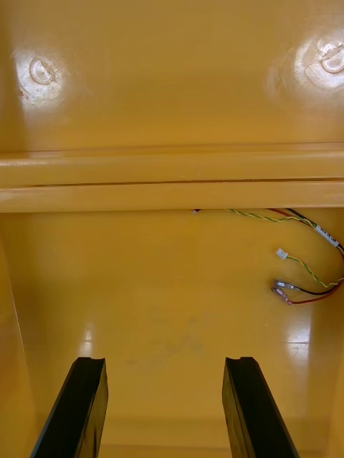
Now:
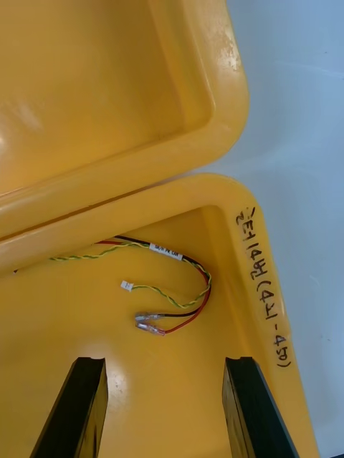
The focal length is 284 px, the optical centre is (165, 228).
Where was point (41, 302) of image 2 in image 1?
[203, 244]
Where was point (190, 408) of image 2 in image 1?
[279, 374]
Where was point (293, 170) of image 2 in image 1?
out of view
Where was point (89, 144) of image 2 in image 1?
[308, 126]
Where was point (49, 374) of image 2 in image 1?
[178, 308]
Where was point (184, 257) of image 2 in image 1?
[339, 245]
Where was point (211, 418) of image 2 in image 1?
[291, 389]
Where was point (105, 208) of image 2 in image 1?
out of view
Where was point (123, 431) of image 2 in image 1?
[214, 377]
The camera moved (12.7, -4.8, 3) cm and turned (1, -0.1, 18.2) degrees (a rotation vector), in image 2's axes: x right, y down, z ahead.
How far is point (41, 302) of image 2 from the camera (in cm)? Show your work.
In image 1: (203, 244)
Lens distortion: small
Corrected for the turn = (203, 244) rotated by (-1, 0.1, -18.2) degrees = (207, 236)
Shift in x = 207 − 41 = 166 px
Pixels from centre = 207 − 165 = 42 px
Depth = (focal length × move right − pixels from centre × move ahead) ÷ shift = (284 × 12.7 − 42 × 3) ÷ 166 = (3606.8 − 126) ÷ 166 = 3480.8 ÷ 166 = 21.0 cm
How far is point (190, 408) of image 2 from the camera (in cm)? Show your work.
In image 1: (279, 374)
Lens distortion: small
Corrected for the turn = (279, 374) rotated by (-1, 0.1, -18.2) degrees = (322, 337)
Shift in x = 322 − 190 = 132 px
Pixels from centre = 322 − 165 = 157 px
Depth = (focal length × move right − pixels from centre × move ahead) ÷ shift = (284 × 12.7 − 157 × 3) ÷ 132 = (3606.8 − 471) ÷ 132 = 3135.8 ÷ 132 = 23.8 cm
